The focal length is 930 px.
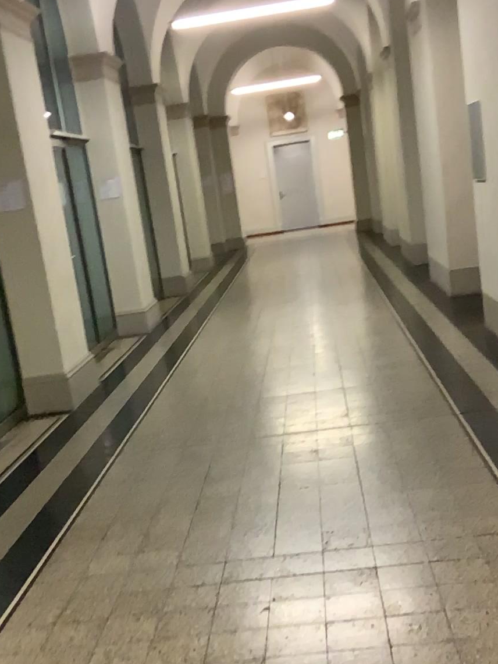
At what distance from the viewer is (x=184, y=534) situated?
4.09 m

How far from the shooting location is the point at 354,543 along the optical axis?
373cm

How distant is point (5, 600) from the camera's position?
3.65 meters

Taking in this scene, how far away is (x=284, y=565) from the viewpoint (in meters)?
3.61

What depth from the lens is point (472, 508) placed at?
3.92 metres

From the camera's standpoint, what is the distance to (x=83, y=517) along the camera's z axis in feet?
14.8

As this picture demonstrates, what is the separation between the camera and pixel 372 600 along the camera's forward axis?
3219 millimetres

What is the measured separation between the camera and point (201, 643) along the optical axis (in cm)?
307
